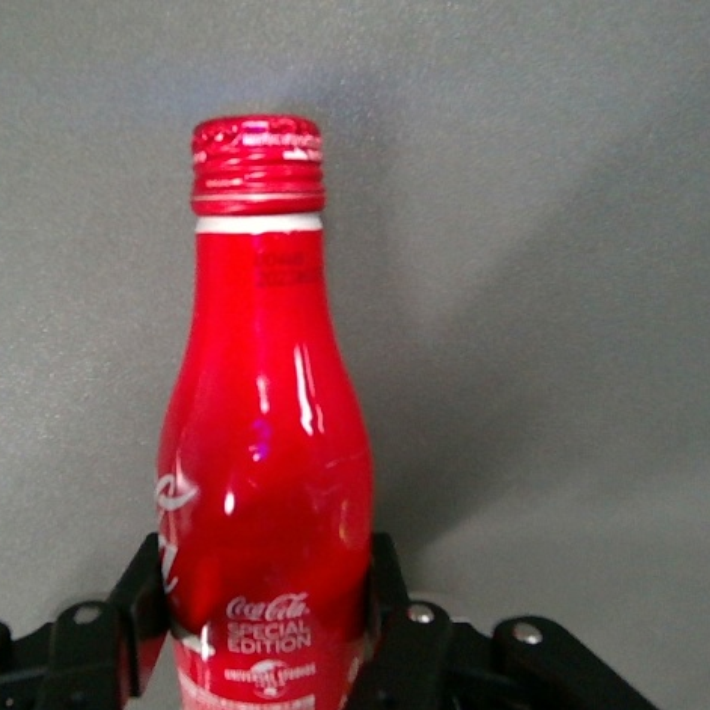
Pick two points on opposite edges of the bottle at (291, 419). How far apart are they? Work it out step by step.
Real span ≈ 4.3 cm
Endpoints: (165, 419), (362, 419)
Span in the image = 362 − 165 = 197 px
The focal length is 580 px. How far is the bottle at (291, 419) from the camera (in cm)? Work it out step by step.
Depth = focal length × real span / span in the image = 580 × 4.3 / 197 = 12.7 cm
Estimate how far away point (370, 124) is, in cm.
13.4
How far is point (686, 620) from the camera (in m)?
0.162
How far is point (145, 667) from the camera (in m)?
0.120
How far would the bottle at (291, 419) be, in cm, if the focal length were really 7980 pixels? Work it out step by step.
Depth = focal length × real span / span in the image = 7980 × 4.3 / 197 = 174.2 cm
